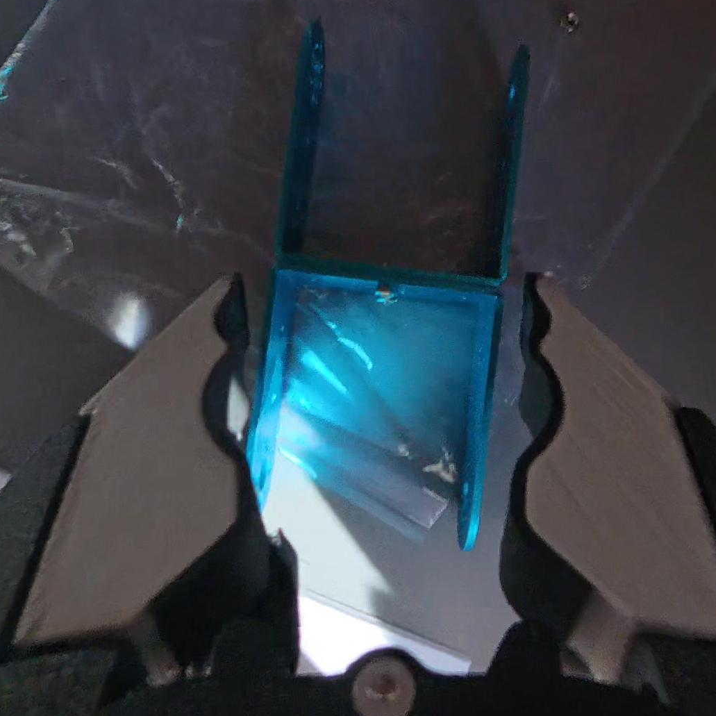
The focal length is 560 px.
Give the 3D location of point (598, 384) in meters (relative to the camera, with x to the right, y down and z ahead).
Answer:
(0.041, 0.004, 0.093)

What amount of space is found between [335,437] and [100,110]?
0.117m

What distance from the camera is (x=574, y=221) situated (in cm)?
15.2

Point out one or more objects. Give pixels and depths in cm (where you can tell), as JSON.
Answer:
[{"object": "tiny loose fastener", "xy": [569, 19], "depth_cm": 15.1}, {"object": "clear plastic bag", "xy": [130, 131]}, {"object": "blue metal bracket", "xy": [376, 398], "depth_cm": 15.7}]

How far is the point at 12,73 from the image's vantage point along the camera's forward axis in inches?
6.56

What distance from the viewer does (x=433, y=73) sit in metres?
0.155

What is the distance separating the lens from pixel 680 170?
150 mm

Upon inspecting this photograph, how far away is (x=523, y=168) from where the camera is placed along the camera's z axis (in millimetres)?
154

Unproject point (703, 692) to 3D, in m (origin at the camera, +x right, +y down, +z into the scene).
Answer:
(0.034, 0.033, 0.055)

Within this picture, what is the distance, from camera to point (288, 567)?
159 mm

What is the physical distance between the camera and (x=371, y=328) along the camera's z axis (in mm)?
157

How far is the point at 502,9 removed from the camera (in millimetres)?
153
